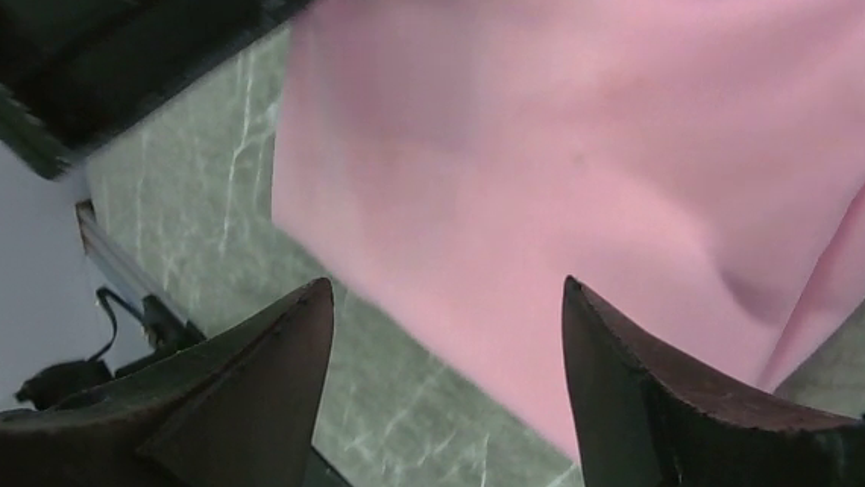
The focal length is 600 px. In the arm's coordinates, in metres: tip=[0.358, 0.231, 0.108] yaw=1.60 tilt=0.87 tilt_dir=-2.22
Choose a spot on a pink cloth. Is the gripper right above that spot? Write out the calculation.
Pink cloth: at (644, 79)
Going straight down, the gripper lands at: (589, 222)
Gap right in the picture ≈ 0.014 m
Gap up in the picture ≈ 0.047 m
Picture right, in the arm's axes = (cos(yaw), sin(yaw)) = (cos(1.60), sin(1.60)) = (-0.029, 1.000)
Picture up, in the arm's axes = (-sin(yaw), cos(yaw)) = (-1.000, -0.029)
Move = gap right · picture right + gap up · picture up = 0.014 · (-0.029, 1.000) + 0.047 · (-1.000, -0.029) = (-0.047, 0.013) m
New position = tip + move = (0.358, 0.231) + (-0.047, 0.013) = (0.311, 0.244) m
Length of the move = √((-0.047)² + 0.013²) = 0.049 m
Lined up (within 0.02 m)? 0.049 ≥ 0.02, so no
